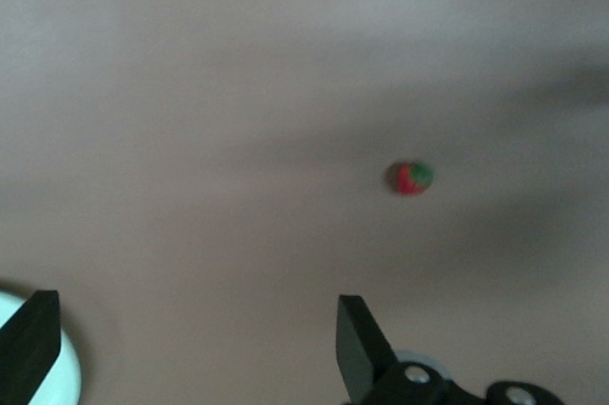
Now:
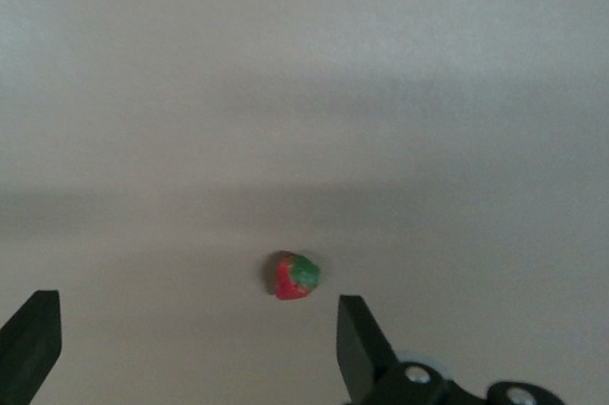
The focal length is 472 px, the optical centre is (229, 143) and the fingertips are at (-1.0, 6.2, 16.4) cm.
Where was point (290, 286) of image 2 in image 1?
[410, 185]
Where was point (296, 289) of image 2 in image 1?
[415, 187]
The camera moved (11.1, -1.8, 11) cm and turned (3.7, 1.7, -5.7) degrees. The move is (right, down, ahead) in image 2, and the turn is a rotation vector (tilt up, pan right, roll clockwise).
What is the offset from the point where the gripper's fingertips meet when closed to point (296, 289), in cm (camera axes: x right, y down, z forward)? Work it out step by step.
In image 1: (415, 187)
Lens distortion: small
Corrected for the turn = (415, 187) rotated by (-3.7, -1.7, 5.7) degrees = (394, 235)
Disparity in x = 394 - 296 = 98 px
Pixels from centre = 394 - 229 = 165 px
Depth = (focal length · move right - pixels from centre · move ahead) / disparity = (472 · 11.1 - 165 · 11) / 98 = (5239.2 - 1815) / 98 = 3424.2 / 98 = 34.9 cm
Right of the camera = (x - centre x) · depth / focal length = (296 - 229) · 34.9 / 472 = 5.0 cm
Down from the camera = (y - centre y) · depth / focal length = (289 - 143) · 34.9 / 472 = 10.8 cm
Offset = (right, down, depth) - fingertips = (5.0, 10.8, 34.9) - (-1.0, 6.2, 16.4) = (6.0, 4.6, 18.5) cm
Between the fingers? no
